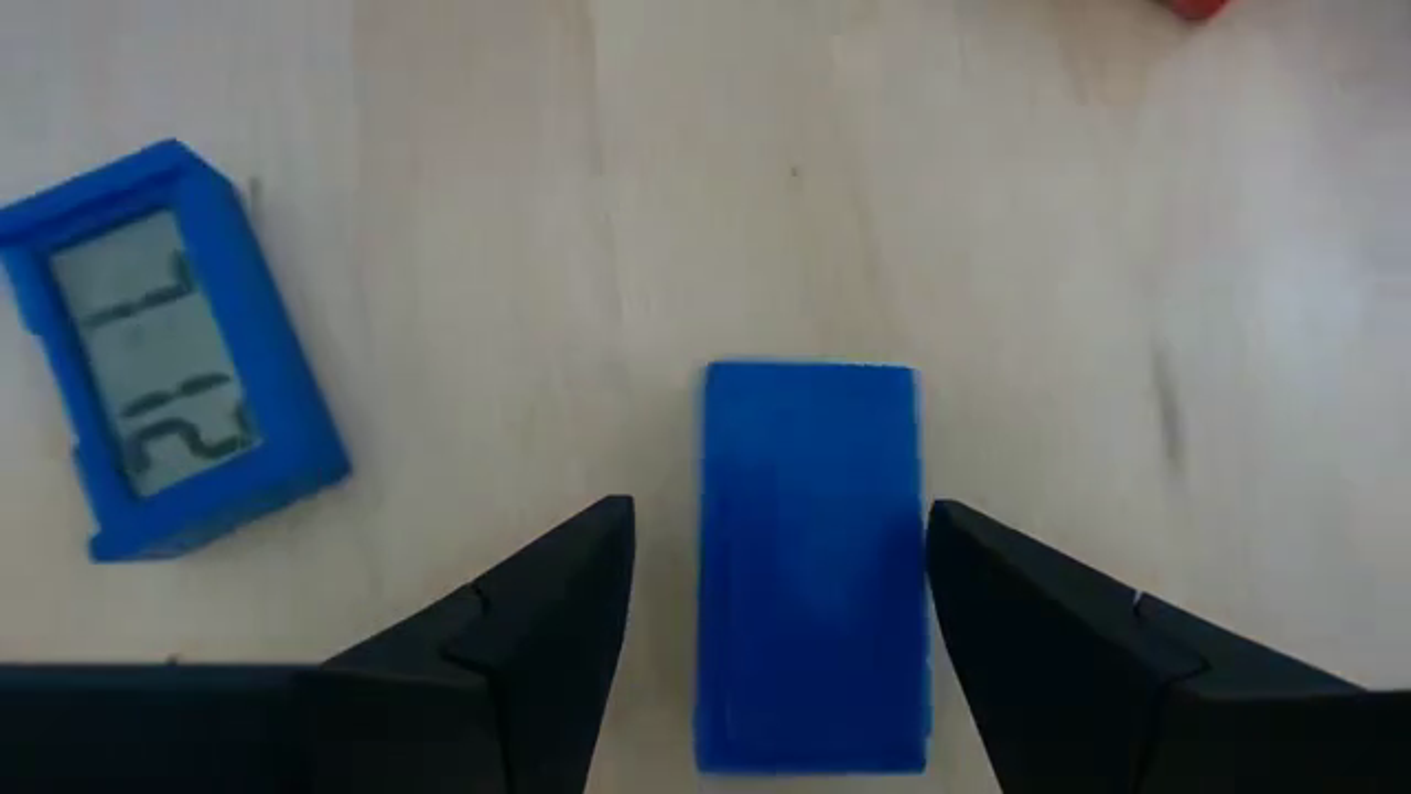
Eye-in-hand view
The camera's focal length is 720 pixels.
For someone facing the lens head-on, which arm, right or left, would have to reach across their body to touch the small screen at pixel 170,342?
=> left
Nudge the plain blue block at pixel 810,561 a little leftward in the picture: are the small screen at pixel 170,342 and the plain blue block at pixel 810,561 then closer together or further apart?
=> closer together
